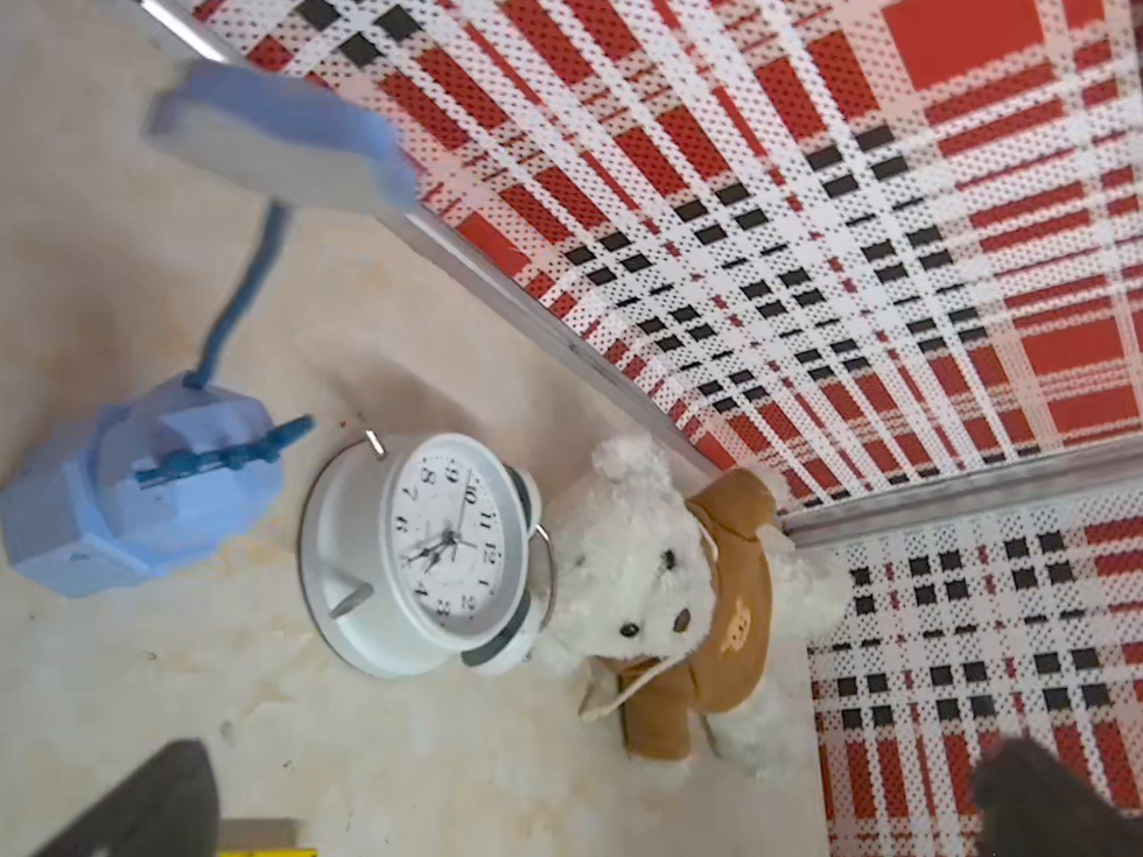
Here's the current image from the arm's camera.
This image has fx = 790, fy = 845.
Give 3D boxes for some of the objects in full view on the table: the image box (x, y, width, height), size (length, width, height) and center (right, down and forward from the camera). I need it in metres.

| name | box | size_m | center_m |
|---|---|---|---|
| white alarm clock | [299, 433, 252, 246] | [0.116, 0.106, 0.054] | [-0.077, 0.057, 0.413] |

